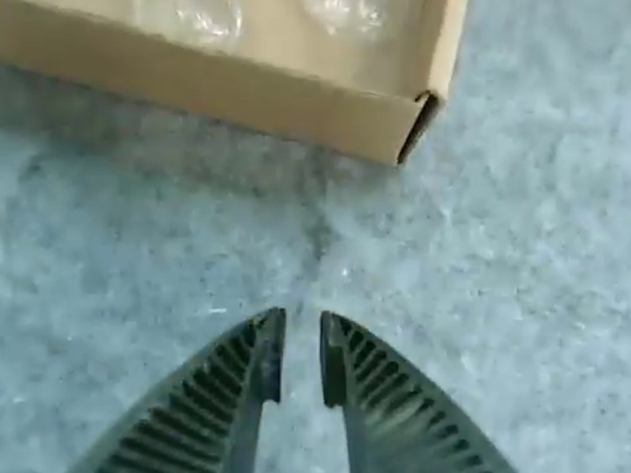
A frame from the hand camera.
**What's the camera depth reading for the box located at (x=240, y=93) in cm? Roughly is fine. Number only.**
16

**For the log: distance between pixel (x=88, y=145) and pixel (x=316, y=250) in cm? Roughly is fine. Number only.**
8

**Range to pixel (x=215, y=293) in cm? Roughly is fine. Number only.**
16

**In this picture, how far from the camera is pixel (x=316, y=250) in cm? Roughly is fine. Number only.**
17

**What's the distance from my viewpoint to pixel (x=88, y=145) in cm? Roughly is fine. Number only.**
18

